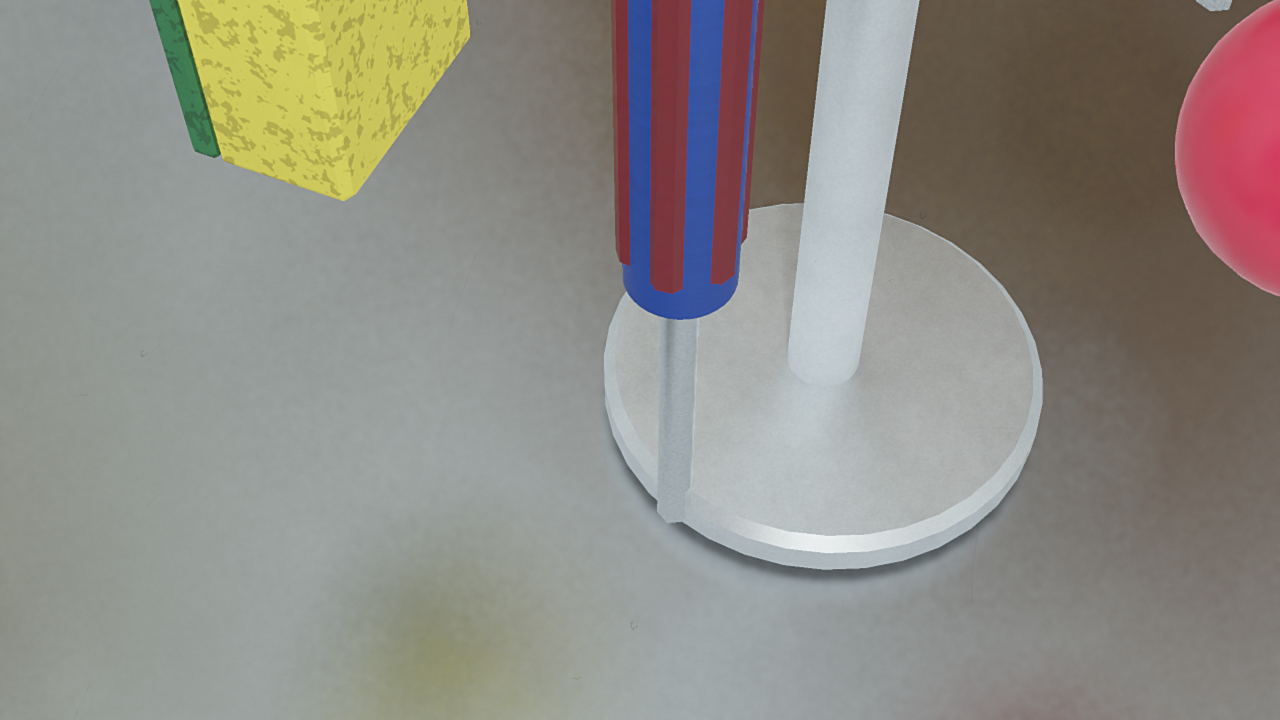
camera range to point (x=70, y=425) (inches): 18
camera range to point (x=1152, y=301) (inches): 19
camera range to point (x=303, y=662) (inches): 16
